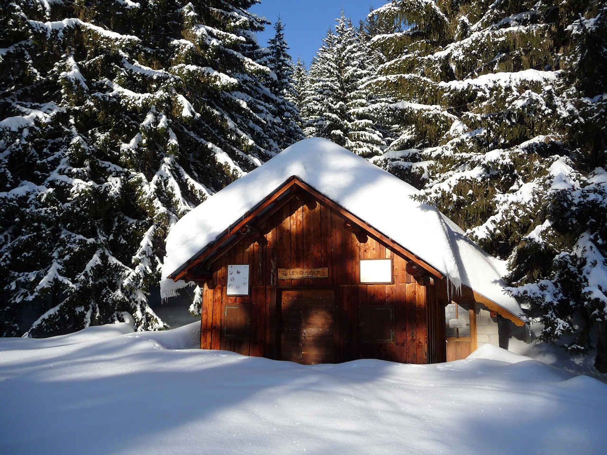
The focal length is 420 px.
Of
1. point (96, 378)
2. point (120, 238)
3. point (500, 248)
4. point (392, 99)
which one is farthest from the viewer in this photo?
point (392, 99)

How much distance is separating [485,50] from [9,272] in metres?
17.0

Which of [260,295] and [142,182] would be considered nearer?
[260,295]

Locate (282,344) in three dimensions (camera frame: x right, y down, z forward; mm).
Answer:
(-519, 2886, 10219)

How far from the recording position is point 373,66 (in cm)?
2955

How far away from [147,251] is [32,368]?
9.09 meters

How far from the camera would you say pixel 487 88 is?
1073 centimetres

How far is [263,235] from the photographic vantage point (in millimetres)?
10500

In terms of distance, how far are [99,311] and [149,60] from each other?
9.81 meters

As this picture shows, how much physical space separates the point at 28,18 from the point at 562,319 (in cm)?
1895

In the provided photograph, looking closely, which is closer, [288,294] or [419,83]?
[288,294]

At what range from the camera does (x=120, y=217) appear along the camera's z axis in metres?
15.6

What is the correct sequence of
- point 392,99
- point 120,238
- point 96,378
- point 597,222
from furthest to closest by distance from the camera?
point 392,99 → point 120,238 → point 597,222 → point 96,378

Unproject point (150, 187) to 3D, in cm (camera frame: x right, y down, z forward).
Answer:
(-534, -138, 1450)

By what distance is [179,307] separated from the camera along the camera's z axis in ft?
66.9

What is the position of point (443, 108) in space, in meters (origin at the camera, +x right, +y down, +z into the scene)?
(4.70, -4.00, 13.95)

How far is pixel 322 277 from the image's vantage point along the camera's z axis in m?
9.85

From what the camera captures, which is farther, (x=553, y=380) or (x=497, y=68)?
(x=497, y=68)

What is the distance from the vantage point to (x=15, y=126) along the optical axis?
530 inches

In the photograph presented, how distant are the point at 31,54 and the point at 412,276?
15.6 m

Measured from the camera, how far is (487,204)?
1087 centimetres

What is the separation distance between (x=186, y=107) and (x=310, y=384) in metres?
12.4

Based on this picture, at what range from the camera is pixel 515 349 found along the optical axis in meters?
12.6
